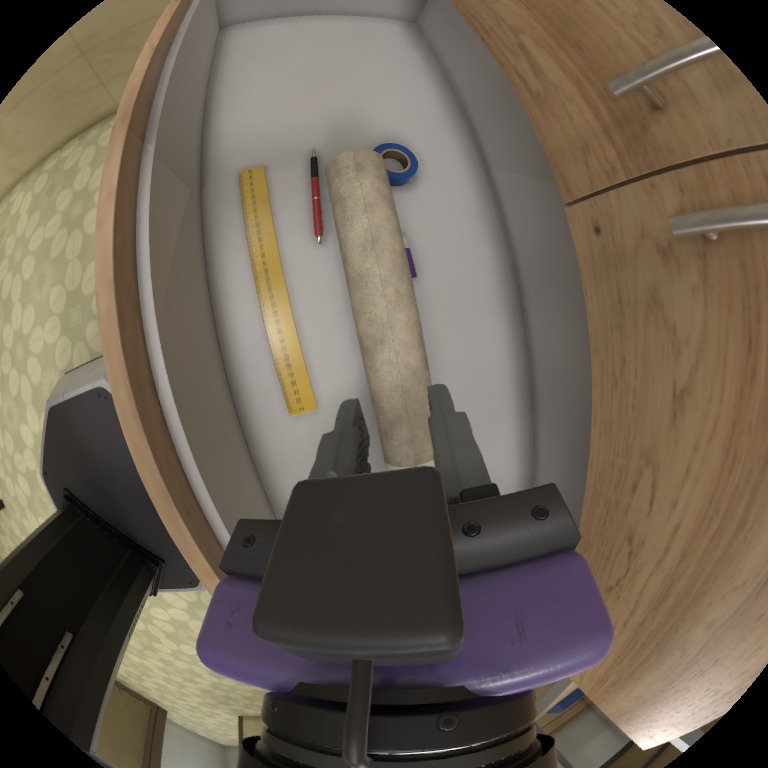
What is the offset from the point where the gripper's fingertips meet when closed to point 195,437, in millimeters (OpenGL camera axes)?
(-145, -23, -19)

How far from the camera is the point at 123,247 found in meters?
0.115

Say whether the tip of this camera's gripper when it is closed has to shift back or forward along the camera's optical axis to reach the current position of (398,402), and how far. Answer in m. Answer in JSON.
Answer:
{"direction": "forward", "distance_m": 0.119}

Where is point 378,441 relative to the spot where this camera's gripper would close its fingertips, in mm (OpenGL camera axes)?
(-14, -55, -190)

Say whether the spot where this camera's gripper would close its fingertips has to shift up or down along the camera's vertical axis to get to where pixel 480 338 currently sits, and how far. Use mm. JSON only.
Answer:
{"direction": "up", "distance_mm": 77}

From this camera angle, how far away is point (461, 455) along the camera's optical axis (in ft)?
0.316

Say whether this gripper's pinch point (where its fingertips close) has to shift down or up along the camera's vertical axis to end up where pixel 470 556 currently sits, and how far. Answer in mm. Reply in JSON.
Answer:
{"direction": "down", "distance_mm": 22}

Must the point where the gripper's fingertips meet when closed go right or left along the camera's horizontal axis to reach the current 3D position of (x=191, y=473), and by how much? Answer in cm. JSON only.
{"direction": "left", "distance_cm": 14.3}

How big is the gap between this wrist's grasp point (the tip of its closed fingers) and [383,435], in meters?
0.146

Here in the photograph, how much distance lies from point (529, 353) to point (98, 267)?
0.489 metres

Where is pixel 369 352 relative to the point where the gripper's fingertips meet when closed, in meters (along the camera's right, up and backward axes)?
(-0.021, 0.047, -0.119)

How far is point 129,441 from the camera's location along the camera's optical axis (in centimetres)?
12.3

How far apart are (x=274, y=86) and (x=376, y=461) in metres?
0.567

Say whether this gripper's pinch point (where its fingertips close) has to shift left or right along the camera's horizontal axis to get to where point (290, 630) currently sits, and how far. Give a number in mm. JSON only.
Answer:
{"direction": "left", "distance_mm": 20}

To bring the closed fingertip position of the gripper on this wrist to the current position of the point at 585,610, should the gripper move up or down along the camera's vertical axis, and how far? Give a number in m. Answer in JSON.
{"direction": "down", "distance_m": 0.027}

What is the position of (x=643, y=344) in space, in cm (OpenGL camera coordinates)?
(19.1, 2.9, -14.8)

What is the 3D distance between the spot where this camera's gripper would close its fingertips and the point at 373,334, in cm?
12.8

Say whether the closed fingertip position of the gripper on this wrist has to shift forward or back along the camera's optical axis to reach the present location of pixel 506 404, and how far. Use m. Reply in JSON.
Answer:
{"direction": "forward", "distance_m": 0.236}

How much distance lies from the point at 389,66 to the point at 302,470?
650 millimetres

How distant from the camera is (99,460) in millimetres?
289
